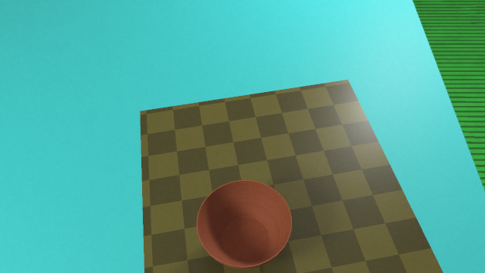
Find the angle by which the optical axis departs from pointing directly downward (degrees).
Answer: 39 deg.
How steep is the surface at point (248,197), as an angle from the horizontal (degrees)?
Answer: 63 deg.
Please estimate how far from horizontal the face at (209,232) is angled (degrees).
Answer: 61 deg.
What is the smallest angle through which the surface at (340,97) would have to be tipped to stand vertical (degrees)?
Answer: 90 deg.
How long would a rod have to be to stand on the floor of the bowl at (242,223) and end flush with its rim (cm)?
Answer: 4.7 cm.
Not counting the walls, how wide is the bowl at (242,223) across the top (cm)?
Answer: 10.0 cm.
